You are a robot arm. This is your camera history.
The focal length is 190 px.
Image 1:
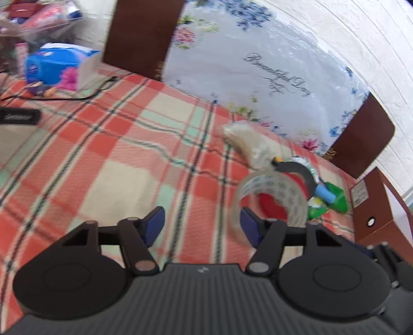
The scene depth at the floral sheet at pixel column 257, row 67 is 34.6 centimeters.
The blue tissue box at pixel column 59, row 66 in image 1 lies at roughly 22.0 centimeters from the camera.
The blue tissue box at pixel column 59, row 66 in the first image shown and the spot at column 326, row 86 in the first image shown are 52.9 centimeters apart.
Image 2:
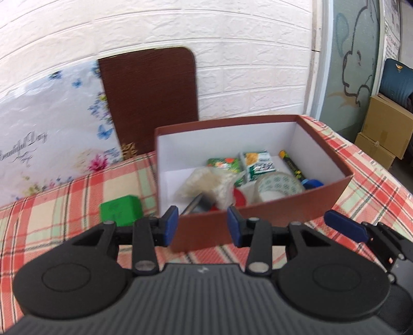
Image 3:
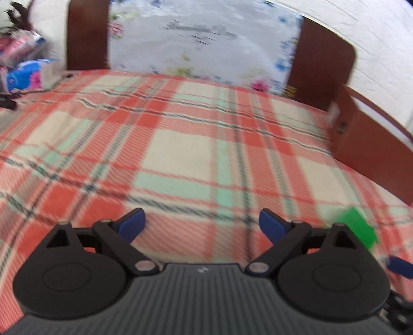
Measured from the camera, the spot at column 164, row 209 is 16.2 centimeters away.
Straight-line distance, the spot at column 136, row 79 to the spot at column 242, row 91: 23.7 centimeters.
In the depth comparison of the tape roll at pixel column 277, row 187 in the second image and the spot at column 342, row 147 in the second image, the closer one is the tape roll at pixel column 277, row 187 in the second image.
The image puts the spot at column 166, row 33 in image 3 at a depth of 37.0 centimeters.
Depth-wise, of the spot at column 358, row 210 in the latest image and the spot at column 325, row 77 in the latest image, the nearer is the spot at column 358, row 210 in the latest image.
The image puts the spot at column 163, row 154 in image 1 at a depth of 24.8 centimeters.
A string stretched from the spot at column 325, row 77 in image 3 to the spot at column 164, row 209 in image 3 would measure 52.6 centimeters.
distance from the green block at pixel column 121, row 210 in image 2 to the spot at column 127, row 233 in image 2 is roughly 22.2 centimeters
